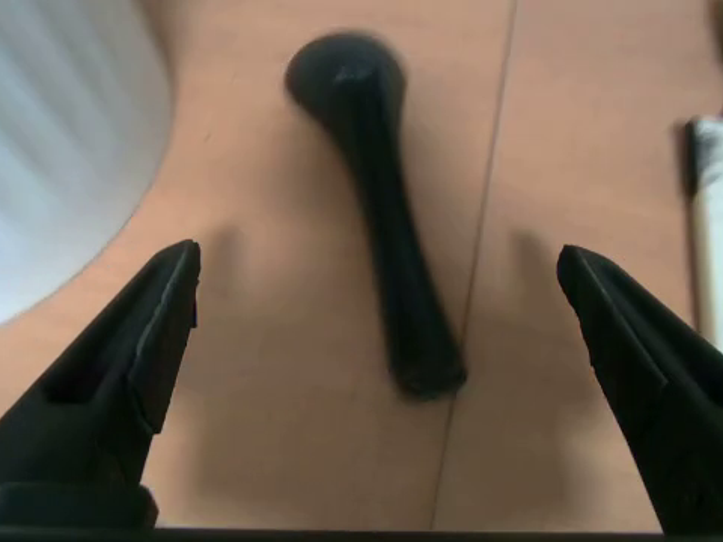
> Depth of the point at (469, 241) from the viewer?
0.197 meters
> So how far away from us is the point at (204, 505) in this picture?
0.157 meters
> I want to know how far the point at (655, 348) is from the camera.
0.088 meters
